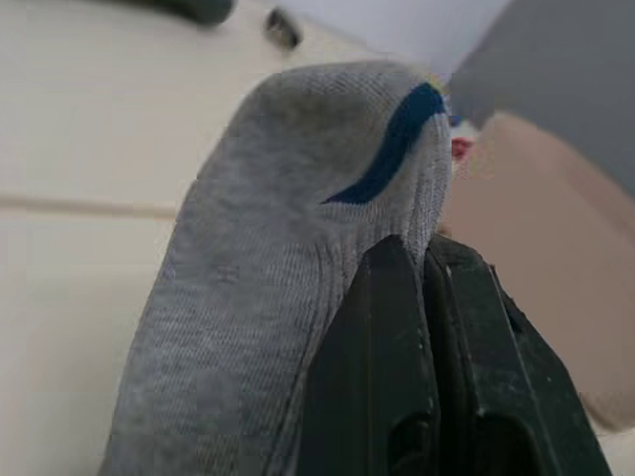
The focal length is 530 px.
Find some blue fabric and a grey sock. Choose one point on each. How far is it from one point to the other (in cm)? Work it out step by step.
Blue fabric: at (424, 101), depth ≈ 10.3 cm
Grey sock: at (330, 164), depth ≈ 11.5 cm
Difference in the image plane ≈ 2.2 cm
Depth difference = 11.5 − 10.3 = 1.2 cm
Total distance = √(difference in the image plane² + depth difference²) = √(2.2² + 1.2²) = 2.5 cm
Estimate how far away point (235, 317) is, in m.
0.103
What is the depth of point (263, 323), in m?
0.100
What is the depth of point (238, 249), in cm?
11.4
